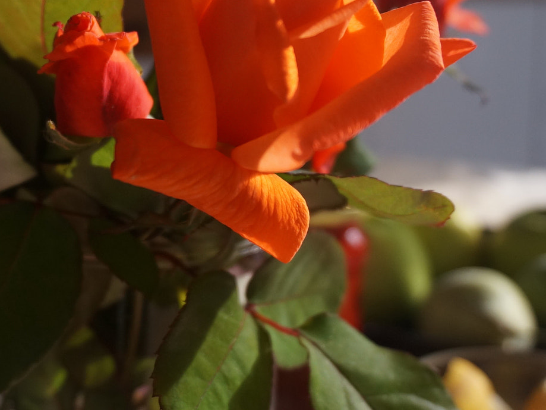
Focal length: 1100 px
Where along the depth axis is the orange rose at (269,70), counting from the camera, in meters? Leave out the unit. 0.277
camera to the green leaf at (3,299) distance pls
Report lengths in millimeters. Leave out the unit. 340
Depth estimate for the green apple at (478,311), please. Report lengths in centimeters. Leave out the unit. 63.5
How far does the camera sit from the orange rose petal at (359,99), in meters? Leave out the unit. 0.276
